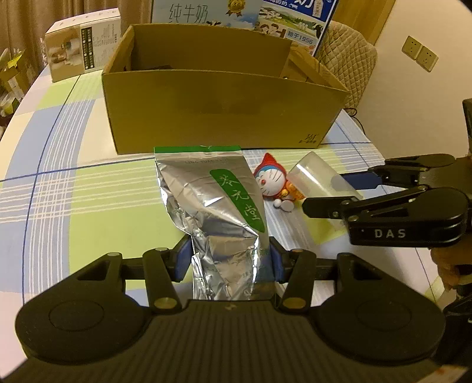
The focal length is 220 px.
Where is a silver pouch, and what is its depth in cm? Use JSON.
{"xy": [212, 206], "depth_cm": 13.6}
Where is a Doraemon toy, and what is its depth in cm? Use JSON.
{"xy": [270, 184], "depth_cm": 26.2}
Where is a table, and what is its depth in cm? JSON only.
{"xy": [53, 188], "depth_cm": 22.5}
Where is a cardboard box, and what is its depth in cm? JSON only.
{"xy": [218, 118], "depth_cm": 26.8}
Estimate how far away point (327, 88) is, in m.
0.259
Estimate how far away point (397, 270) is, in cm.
25.8
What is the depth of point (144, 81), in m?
0.199
